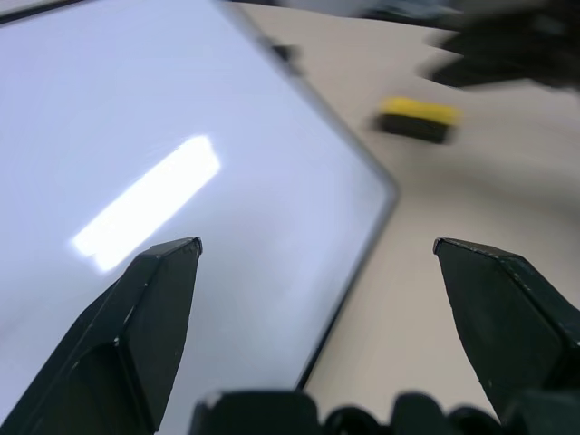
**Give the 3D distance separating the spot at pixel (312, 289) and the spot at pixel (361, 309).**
~0.037 m

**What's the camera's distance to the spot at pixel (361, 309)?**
~0.214 m

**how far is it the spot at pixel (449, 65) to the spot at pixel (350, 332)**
~0.184 m

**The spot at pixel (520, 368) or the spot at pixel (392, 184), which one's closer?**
the spot at pixel (520, 368)

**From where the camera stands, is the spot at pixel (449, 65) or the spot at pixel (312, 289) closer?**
the spot at pixel (312, 289)

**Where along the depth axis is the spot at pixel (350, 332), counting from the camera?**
~0.204 m

